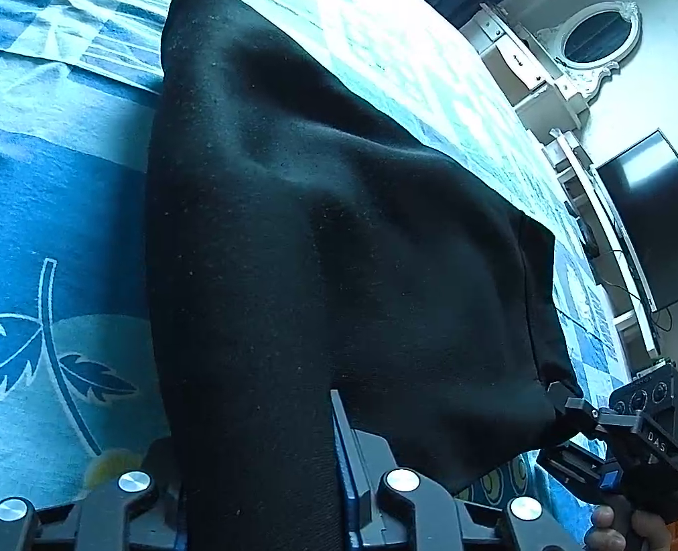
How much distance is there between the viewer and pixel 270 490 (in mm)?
75

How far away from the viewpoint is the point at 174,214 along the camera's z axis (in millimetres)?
97

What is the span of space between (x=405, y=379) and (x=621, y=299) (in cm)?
190.3

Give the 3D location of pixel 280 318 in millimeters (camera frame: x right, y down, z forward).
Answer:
(-14, 10, 97)

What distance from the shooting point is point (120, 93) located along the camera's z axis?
16.5 cm

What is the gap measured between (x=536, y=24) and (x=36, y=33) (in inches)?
136.42

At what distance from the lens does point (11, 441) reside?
8.0 cm

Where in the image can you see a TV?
(672,217)

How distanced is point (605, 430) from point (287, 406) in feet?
0.811

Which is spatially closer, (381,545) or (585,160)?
(381,545)

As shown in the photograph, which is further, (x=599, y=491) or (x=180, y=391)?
(x=599, y=491)

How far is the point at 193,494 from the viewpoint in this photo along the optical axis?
72 millimetres

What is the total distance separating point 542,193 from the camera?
79.4cm

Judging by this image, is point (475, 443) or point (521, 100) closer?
point (475, 443)

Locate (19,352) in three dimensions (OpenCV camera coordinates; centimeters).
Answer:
(-9.3, 2.2, 9.3)

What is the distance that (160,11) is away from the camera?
219 mm

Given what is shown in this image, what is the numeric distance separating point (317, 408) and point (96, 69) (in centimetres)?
18.9

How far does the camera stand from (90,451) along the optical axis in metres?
0.096
